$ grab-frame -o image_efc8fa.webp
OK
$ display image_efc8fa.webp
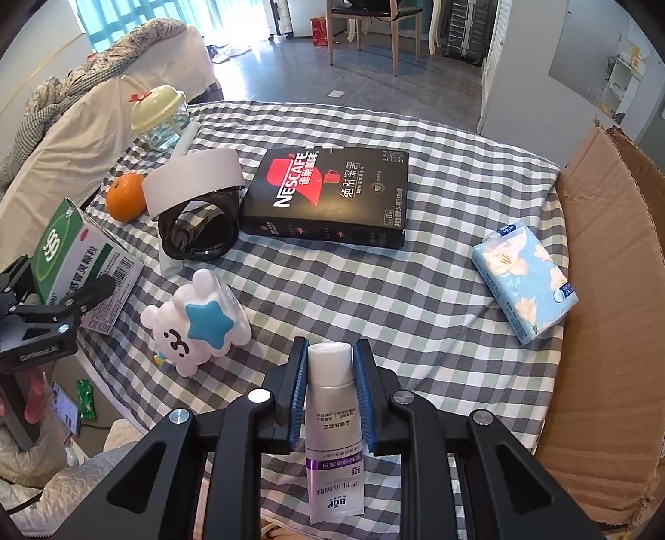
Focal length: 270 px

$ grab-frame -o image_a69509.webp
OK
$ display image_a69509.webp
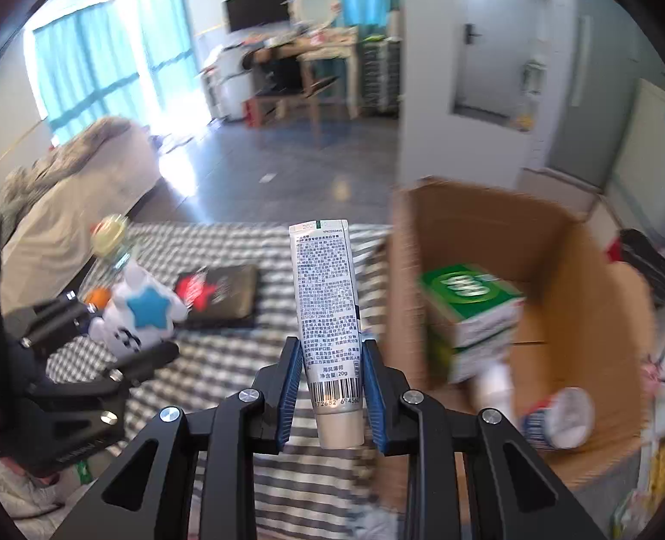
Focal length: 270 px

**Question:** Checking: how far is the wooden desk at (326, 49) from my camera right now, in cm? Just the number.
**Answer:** 160.3

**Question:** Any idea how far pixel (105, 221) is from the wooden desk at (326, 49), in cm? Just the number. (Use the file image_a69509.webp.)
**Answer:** 215.8

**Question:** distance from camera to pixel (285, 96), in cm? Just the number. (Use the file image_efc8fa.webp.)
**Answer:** 124.1

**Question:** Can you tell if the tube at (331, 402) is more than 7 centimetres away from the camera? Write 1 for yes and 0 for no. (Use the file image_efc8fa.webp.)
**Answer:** 1

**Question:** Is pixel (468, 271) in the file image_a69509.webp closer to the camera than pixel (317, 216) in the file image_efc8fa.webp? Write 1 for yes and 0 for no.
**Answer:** 0

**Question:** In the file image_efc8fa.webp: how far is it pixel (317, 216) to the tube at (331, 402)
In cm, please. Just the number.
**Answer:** 11.8

